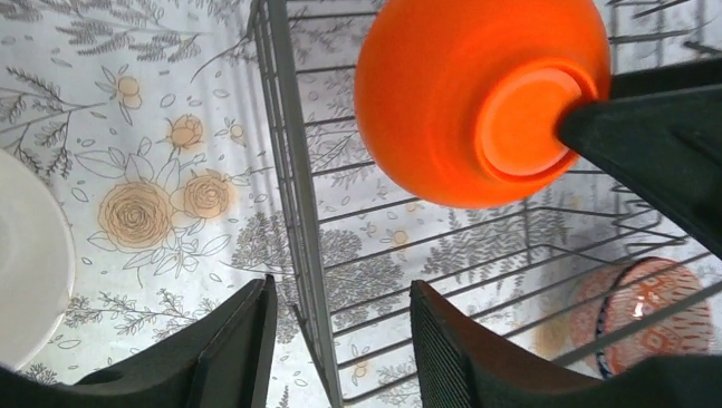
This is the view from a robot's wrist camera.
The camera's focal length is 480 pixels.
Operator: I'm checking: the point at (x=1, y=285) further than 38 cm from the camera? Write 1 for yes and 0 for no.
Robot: 0
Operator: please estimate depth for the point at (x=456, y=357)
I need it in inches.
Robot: Around 3.3 in.
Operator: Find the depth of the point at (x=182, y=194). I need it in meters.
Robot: The depth is 0.281 m.
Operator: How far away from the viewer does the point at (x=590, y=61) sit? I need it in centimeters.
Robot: Depth: 17.2 cm.
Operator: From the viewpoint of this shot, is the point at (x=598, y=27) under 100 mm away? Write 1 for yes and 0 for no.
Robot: 0
